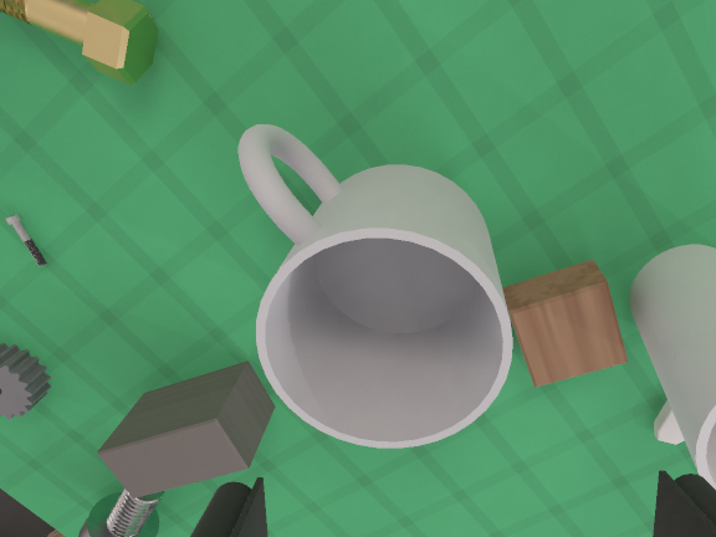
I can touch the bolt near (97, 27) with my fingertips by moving 11.3 cm to the left, 10.6 cm up and 11.5 cm forward.
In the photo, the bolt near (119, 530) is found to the left of the gripper.
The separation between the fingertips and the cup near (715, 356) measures 11.0 cm.
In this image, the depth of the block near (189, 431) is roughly 23.4 cm.
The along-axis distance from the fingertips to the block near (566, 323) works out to 13.0 cm.
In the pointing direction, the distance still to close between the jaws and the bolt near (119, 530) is 17.4 cm.
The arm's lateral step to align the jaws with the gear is 19.8 cm to the left.
